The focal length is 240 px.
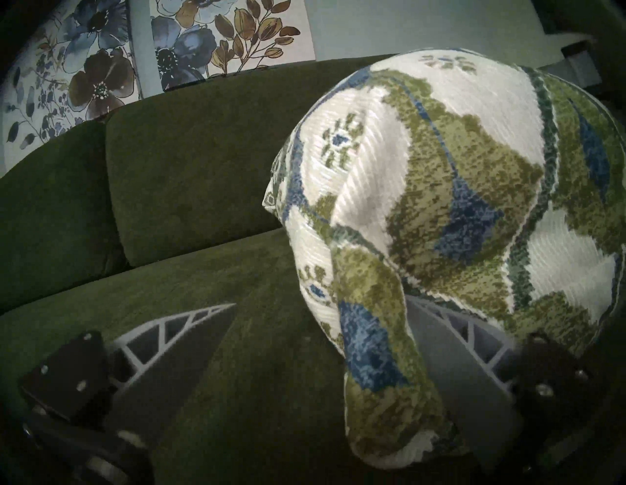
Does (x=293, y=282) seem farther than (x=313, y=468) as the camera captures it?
Yes

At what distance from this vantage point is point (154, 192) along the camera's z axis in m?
0.525

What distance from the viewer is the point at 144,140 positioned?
0.526m

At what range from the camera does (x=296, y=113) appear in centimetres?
57.3

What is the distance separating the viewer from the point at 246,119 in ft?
1.824

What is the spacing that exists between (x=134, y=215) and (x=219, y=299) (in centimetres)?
44.7

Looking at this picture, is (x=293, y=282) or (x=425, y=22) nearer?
(x=293, y=282)

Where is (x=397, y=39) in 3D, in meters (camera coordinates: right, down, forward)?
(0.391, -0.935, 0.936)

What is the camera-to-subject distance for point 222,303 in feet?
0.805

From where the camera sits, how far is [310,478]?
93 millimetres

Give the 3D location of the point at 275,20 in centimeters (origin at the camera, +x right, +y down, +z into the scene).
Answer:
(-14.4, -87.8, 79.5)

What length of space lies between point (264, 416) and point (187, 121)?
2.097 feet

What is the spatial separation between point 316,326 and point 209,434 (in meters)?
0.104

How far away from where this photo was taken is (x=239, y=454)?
0.108 meters

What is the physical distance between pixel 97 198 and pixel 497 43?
2.010 meters

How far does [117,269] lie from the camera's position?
53.4 centimetres

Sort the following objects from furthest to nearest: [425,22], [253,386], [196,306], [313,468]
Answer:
[425,22]
[196,306]
[253,386]
[313,468]

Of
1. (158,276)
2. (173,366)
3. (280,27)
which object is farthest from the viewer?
(280,27)

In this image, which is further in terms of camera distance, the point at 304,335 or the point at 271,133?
the point at 271,133

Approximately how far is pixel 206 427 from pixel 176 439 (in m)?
0.021

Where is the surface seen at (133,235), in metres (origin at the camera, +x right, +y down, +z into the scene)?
(-0.436, -0.019, 0.533)

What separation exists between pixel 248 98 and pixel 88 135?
456mm

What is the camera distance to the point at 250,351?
0.174 m
